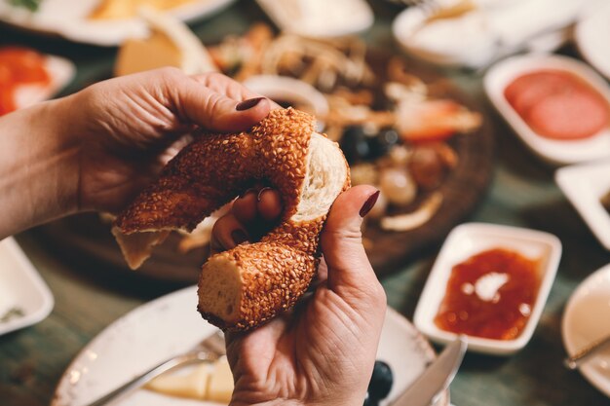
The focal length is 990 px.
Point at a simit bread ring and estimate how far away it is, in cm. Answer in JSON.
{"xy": [222, 180], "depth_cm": 52.3}
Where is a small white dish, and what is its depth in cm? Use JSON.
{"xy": [476, 244], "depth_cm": 68.6}
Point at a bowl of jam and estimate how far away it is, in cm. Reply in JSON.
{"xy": [488, 287], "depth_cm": 65.4}
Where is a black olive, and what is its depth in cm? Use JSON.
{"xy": [380, 381], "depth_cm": 56.5}
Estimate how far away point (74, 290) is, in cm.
69.6
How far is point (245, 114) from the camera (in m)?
0.517
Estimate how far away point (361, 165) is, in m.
0.761
